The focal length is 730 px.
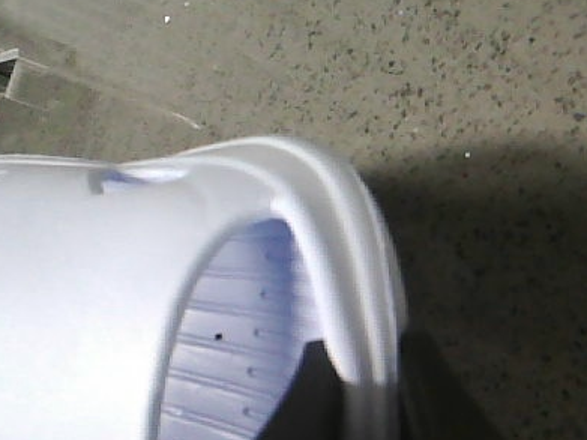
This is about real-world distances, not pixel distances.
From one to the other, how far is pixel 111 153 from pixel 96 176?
1.149 ft

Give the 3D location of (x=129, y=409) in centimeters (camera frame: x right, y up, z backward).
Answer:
(-2.7, -3.1, -12.8)

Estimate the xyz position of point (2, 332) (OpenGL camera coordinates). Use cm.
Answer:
(-5.5, -2.1, -14.8)

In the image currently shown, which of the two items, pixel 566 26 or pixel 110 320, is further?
pixel 566 26

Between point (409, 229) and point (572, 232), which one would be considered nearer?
point (572, 232)

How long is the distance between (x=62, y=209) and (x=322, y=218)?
0.063 m

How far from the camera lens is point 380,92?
27.4 cm

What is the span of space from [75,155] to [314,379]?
495 mm

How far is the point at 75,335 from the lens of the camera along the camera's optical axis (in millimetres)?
139

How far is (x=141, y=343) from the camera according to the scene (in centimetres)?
13.0

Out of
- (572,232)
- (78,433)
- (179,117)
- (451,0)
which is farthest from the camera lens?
(179,117)

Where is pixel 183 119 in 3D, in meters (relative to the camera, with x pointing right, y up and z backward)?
(-0.061, 0.056, -0.419)

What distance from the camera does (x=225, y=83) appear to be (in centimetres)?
38.8

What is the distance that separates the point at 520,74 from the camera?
0.218 metres

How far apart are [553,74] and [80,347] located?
0.148m

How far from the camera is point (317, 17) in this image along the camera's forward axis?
32.9cm

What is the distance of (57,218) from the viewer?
155 millimetres

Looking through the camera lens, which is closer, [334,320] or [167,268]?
[334,320]

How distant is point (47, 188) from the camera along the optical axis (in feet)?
0.536

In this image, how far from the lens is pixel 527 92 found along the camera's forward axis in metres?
0.213

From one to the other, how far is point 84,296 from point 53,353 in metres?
0.011

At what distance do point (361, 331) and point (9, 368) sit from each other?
74 mm

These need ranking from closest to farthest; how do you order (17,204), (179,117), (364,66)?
(17,204) → (364,66) → (179,117)
